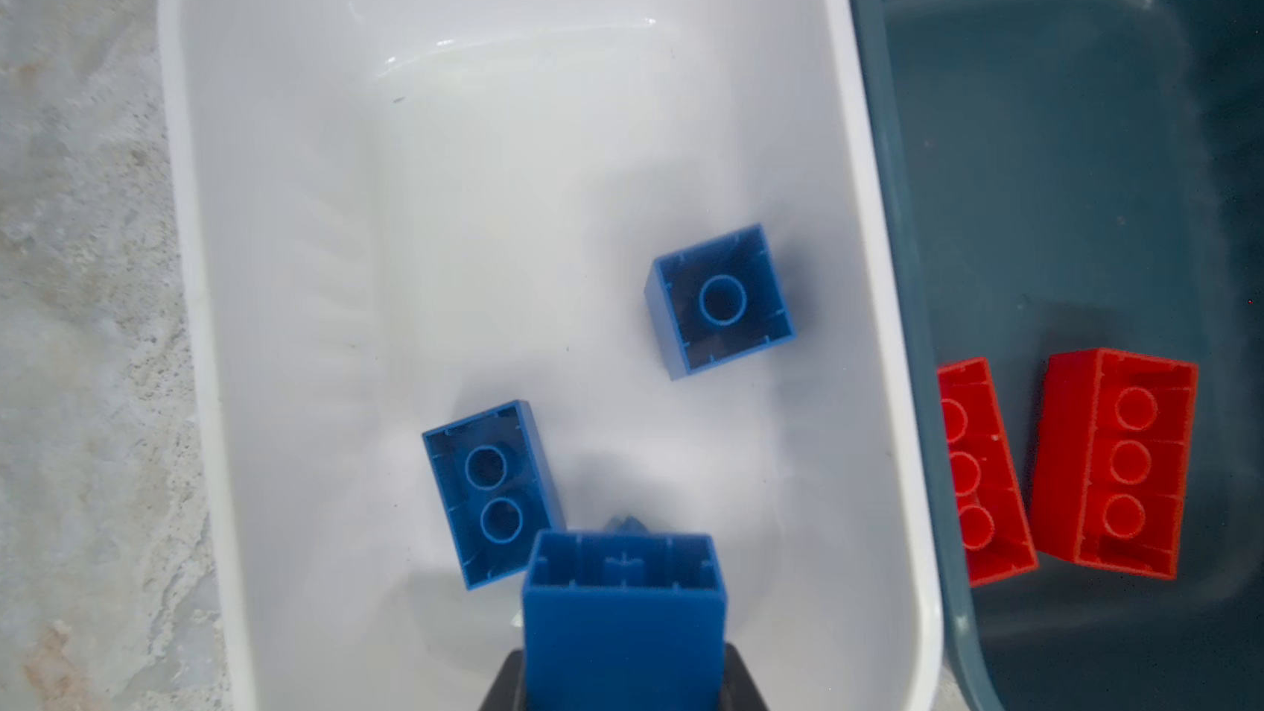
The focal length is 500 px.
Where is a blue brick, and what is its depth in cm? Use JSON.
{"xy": [626, 598], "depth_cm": 7.8}
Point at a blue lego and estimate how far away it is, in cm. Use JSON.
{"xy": [715, 296], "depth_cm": 14.8}
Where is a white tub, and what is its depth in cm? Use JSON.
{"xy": [467, 117], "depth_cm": 18.1}
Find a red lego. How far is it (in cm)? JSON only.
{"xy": [1117, 415], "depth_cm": 15.8}
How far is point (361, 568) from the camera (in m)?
0.16
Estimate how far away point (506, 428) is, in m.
0.16
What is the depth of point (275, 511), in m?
0.13
